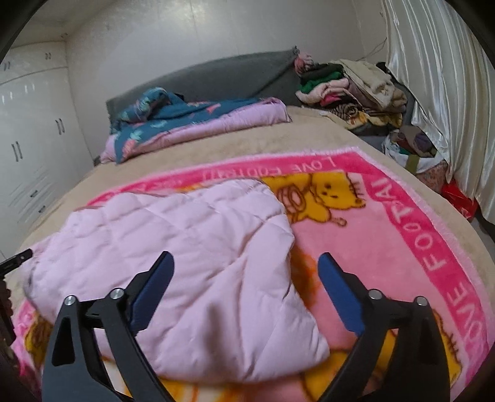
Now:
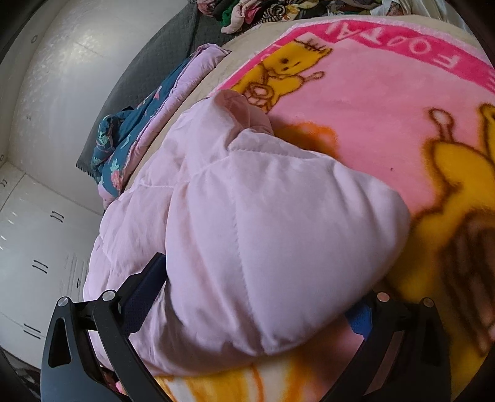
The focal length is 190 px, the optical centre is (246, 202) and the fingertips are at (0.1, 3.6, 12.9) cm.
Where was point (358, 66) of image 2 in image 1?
[371, 234]
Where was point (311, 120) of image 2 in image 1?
[315, 258]
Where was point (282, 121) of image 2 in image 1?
[296, 243]
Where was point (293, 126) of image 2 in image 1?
[302, 253]
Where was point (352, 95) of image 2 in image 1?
[352, 256]
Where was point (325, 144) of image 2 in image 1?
[313, 284]
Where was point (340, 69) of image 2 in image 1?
[358, 228]
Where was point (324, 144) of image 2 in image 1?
[312, 283]
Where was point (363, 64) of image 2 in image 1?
[376, 234]
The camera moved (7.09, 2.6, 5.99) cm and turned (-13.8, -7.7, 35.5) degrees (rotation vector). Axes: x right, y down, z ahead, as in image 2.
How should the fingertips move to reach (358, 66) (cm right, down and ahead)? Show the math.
In image 1: (371, 234)
Lens distortion: too large to triangulate
Depth ≈ 15.0 cm
Right of the camera ≈ 13.2 cm
Down from the camera ≈ -16.0 cm
Offset = (right, down, depth) − fingertips = (13.2, -16.0, 15.0) − (0.1, 3.6, 12.9) = (13.1, -19.6, 2.1) cm
Would closing now pinch that exact spot? no
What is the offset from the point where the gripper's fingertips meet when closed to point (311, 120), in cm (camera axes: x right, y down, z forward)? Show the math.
In image 1: (315, 258)
Lens distortion: too large to triangulate
Depth ≈ 17.1 cm
Right of the camera ≈ 6.6 cm
Down from the camera ≈ -8.3 cm
Offset = (right, down, depth) − fingertips = (6.6, -8.3, 17.1) − (0.1, 3.6, 12.9) = (6.5, -11.9, 4.2) cm
Would closing now pinch that exact spot? no
